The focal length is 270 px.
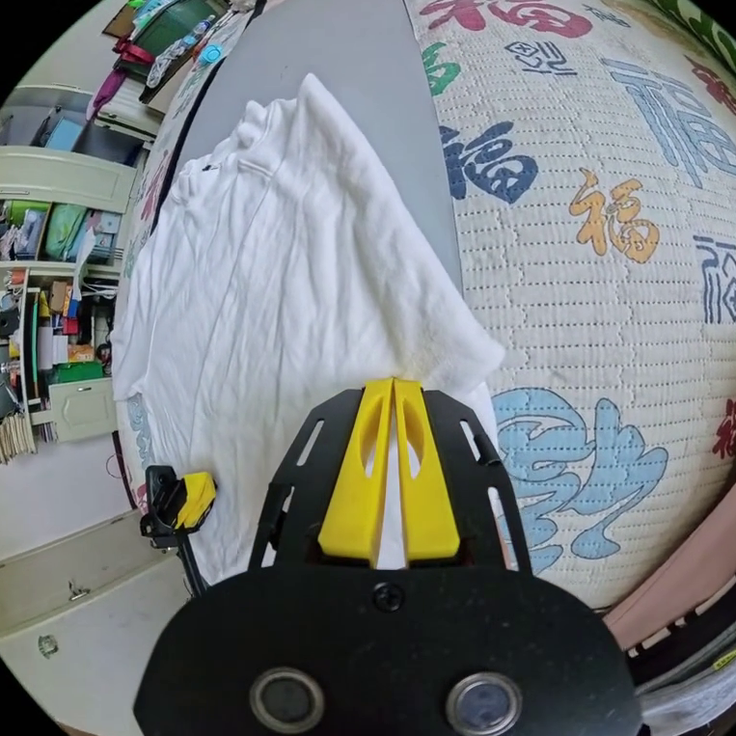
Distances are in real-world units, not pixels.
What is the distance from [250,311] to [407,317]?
0.574 feet

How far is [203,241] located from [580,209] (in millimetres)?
428

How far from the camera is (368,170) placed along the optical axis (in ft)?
0.615

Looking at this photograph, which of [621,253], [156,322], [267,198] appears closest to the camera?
[621,253]

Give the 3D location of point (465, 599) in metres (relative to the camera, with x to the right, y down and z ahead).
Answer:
(0.018, 0.045, 0.039)

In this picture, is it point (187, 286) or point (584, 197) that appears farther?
point (187, 286)

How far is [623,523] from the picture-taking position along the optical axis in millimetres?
139

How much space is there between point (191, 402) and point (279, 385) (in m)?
0.191

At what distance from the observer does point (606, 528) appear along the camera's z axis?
147 mm

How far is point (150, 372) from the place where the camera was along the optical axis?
422 mm

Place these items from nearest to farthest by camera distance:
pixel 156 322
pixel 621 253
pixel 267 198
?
pixel 621 253, pixel 267 198, pixel 156 322

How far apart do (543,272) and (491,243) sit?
0.149ft

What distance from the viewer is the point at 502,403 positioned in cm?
19.1

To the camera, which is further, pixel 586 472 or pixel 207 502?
pixel 207 502

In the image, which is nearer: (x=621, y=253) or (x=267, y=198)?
(x=621, y=253)

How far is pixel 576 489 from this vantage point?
16.1 cm

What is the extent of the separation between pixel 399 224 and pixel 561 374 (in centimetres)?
16.0

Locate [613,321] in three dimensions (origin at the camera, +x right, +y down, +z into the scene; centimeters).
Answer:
(17.6, -3.9, 14.8)

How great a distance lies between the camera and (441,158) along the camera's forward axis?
0.187 m

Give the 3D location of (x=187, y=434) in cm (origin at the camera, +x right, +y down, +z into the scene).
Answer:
(-27.7, 9.4, 36.0)

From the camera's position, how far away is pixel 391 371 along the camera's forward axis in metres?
0.204

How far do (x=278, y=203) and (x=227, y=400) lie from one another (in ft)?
0.729

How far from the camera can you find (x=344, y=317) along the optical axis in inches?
8.59
